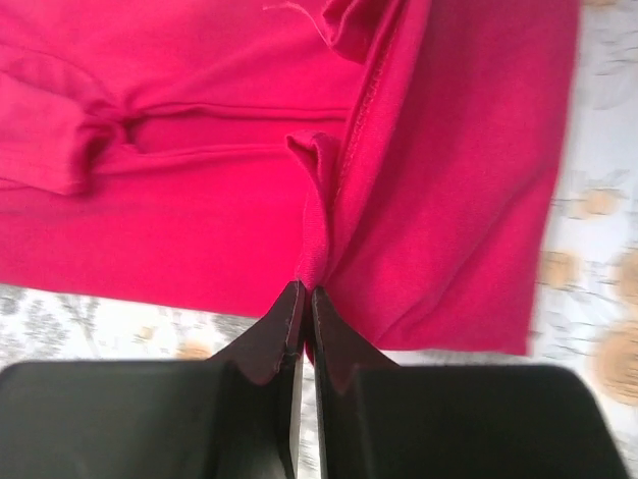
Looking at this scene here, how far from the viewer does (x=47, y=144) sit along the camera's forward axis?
24.5 centimetres

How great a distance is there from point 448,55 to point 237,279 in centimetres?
15.9

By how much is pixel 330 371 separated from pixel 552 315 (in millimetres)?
174

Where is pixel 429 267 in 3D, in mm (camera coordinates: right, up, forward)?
(46, -12, 168)

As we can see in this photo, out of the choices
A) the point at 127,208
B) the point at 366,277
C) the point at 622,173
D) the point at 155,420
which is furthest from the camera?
the point at 127,208

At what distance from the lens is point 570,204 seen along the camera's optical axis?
200 mm

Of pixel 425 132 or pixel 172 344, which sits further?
pixel 172 344

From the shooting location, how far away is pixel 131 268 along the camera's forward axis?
0.252 meters

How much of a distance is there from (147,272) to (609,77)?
275mm

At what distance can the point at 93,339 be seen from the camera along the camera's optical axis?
0.267m

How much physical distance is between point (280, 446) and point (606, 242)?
20.2cm

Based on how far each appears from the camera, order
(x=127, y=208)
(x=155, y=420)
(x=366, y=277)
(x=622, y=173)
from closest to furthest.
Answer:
(x=155, y=420)
(x=366, y=277)
(x=622, y=173)
(x=127, y=208)

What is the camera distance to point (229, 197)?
234 millimetres

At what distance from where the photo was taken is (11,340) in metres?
0.285

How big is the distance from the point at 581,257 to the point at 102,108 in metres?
0.283

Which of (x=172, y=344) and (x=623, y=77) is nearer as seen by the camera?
(x=623, y=77)

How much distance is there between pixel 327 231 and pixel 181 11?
0.196 metres

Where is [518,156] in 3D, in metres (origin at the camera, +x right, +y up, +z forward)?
(0.089, 0.037, 0.180)

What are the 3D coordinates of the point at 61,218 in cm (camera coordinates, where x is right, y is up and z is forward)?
(-17.1, 1.4, 26.0)

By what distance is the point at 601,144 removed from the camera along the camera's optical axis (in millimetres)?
198

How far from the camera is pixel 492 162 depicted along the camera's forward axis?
0.177 m

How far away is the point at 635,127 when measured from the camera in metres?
0.195

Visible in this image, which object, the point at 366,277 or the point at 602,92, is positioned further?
the point at 602,92
